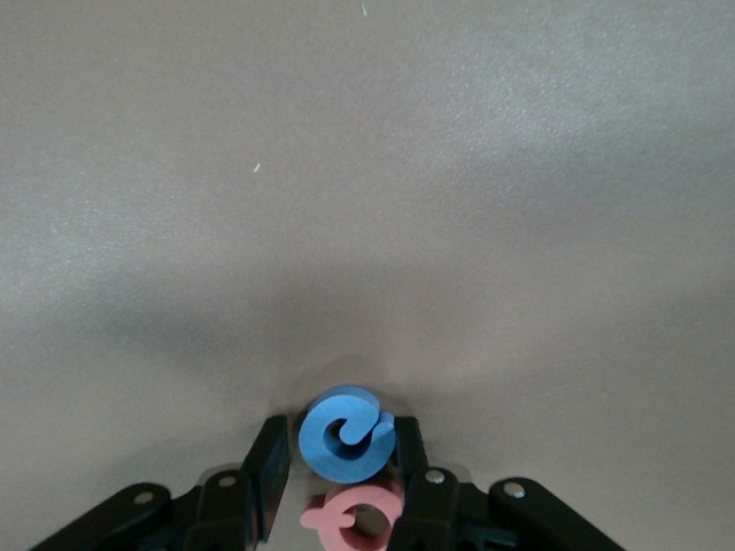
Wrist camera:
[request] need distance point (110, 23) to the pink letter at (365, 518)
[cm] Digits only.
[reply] 18.7
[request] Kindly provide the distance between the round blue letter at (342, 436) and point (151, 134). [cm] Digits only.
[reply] 11.8
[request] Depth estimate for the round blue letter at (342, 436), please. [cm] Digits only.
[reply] 14.9
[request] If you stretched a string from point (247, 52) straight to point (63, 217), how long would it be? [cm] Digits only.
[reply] 8.3
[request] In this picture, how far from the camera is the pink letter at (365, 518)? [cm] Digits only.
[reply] 16.0
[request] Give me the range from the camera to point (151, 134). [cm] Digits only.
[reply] 14.4
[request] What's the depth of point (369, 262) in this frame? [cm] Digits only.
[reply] 14.8
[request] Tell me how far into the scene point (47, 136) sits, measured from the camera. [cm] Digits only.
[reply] 14.5
